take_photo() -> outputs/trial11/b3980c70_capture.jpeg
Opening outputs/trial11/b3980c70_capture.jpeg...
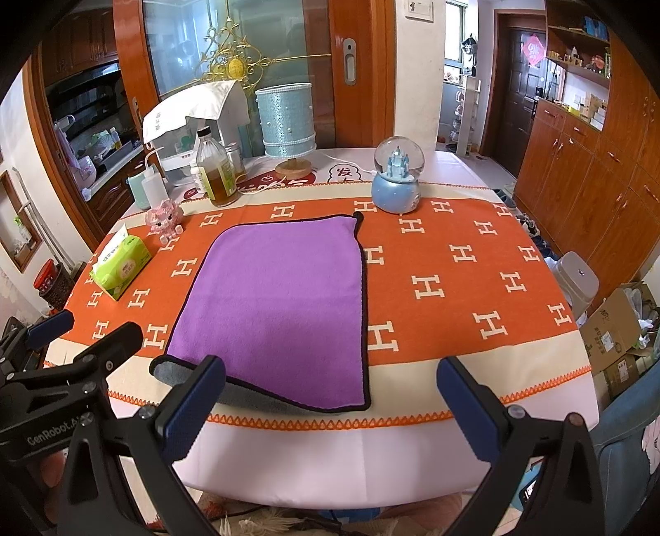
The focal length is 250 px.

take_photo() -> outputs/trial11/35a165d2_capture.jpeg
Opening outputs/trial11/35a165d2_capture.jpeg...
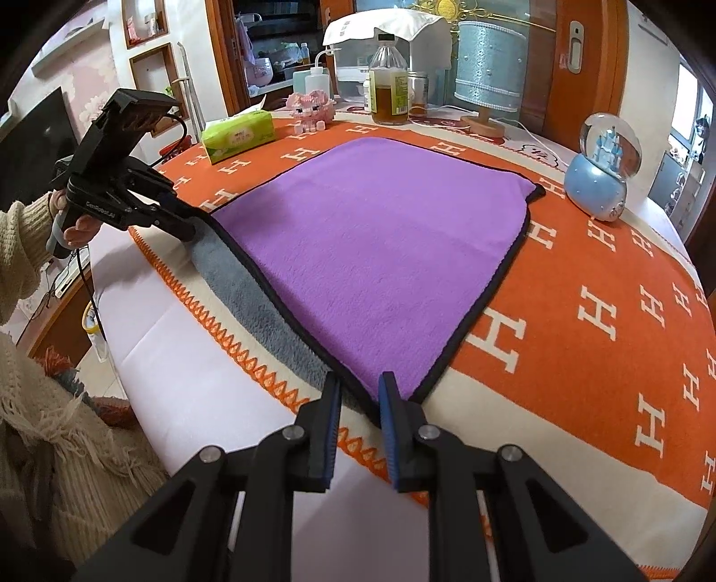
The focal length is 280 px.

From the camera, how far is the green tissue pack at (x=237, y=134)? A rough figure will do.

38 cm

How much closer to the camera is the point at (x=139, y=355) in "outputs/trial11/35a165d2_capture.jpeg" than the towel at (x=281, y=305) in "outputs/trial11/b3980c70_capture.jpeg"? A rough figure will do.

18 cm

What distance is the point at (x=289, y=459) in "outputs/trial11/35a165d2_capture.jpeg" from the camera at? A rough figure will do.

7 cm

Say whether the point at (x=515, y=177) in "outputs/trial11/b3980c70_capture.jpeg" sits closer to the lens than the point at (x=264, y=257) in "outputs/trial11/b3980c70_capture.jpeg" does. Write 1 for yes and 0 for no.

0

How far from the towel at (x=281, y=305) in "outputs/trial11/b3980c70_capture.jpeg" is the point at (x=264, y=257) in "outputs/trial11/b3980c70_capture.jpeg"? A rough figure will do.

11 cm

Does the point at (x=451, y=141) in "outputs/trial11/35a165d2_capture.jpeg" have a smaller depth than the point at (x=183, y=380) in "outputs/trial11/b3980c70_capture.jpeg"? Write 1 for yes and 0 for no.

0

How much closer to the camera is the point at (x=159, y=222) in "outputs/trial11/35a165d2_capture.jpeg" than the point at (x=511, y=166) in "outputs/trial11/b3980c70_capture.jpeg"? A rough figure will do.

203 cm

